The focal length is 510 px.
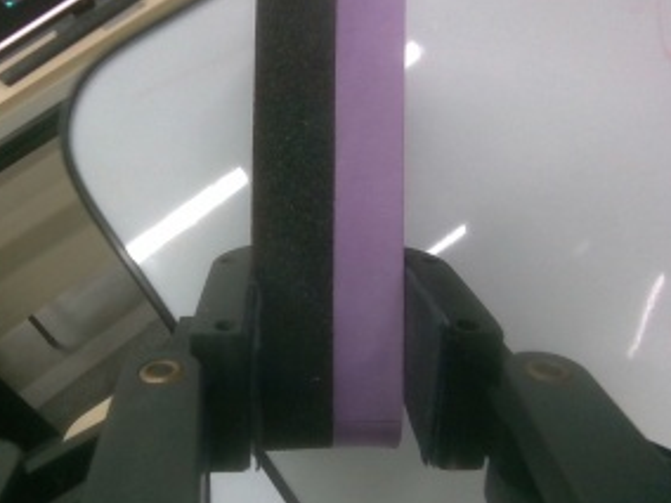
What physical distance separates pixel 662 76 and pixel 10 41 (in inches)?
61.69

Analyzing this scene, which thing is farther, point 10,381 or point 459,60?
point 10,381

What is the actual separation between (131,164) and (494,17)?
0.407 feet

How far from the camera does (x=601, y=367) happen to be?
0.538ft

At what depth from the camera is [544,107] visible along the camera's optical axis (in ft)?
0.56

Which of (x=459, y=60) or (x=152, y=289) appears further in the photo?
(x=459, y=60)

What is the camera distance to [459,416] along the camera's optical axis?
0.08 meters

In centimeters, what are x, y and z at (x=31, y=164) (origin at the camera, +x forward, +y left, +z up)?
(107.9, 68.4, 19.8)

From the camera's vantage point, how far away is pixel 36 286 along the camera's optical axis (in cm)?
123.5

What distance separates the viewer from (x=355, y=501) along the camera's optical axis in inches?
5.86

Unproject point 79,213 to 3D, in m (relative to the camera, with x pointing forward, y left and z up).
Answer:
(1.184, 0.626, 0.093)

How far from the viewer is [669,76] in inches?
6.95

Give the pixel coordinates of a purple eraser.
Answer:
[331,199]

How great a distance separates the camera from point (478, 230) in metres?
0.16

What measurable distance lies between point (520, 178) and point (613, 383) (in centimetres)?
6.8

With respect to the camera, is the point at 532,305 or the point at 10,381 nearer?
the point at 532,305

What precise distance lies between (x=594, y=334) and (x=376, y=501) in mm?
83

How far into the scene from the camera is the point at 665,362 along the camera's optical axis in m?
0.17
